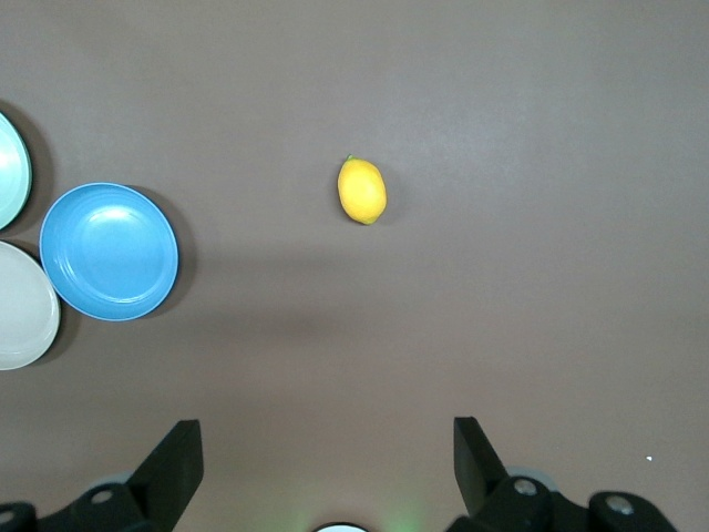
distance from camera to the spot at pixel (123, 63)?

57.3 centimeters.

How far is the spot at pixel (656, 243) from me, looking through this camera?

59.2 centimeters.

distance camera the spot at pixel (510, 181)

58.4 centimeters.

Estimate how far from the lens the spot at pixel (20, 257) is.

61.9 centimeters.

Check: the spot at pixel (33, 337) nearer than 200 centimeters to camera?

Yes.

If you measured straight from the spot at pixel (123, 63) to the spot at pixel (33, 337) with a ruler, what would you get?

42.7 centimeters.

